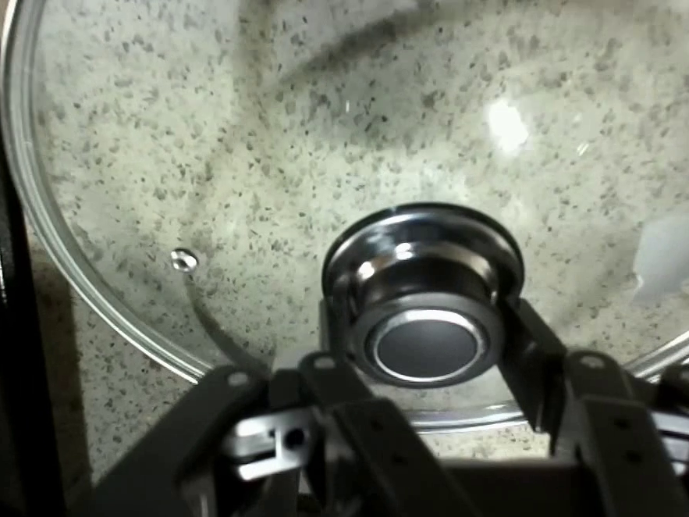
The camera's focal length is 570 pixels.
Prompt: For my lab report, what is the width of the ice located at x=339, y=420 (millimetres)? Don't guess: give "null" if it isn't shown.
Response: null

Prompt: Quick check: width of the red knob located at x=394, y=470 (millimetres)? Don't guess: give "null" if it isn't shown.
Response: null

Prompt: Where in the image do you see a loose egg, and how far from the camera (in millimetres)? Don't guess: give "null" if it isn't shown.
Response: null

